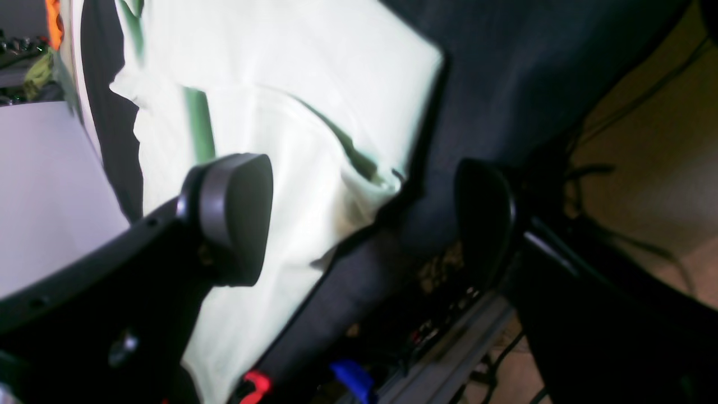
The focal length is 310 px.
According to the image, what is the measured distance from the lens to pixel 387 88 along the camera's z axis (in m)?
0.129

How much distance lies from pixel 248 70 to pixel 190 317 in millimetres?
171

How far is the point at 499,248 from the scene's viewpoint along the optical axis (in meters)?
0.075

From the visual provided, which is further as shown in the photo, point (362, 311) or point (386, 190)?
point (362, 311)

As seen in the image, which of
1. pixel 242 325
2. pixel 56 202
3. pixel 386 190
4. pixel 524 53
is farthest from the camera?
pixel 56 202

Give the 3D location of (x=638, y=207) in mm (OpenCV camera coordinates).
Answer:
(598, 11, 654)

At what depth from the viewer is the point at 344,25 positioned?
0.138 metres

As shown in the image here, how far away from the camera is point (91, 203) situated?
746 mm

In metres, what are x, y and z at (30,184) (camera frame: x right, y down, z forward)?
(-0.786, -0.042, 0.721)

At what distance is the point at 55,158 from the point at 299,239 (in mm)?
949

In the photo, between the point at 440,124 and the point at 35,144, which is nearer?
the point at 440,124

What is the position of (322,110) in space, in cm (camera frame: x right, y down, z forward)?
(-1.9, -4.7, 15.9)

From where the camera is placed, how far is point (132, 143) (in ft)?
1.517

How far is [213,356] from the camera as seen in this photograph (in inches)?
16.42

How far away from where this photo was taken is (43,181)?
2.415 ft

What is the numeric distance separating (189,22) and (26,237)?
0.753 metres

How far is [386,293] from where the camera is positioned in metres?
0.169

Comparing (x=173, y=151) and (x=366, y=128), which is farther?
(x=173, y=151)

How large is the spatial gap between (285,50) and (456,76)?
0.341ft

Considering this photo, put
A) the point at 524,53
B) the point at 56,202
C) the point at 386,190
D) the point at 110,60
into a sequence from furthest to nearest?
the point at 56,202 > the point at 110,60 > the point at 386,190 > the point at 524,53

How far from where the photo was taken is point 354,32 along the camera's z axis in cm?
13.5

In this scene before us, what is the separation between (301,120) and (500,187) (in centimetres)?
12.4

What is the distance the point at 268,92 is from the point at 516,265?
0.167 metres
